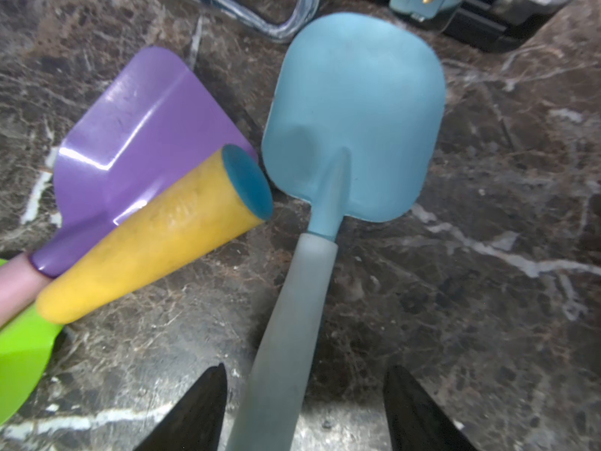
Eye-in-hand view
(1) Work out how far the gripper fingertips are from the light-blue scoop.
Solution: 10.5 cm.
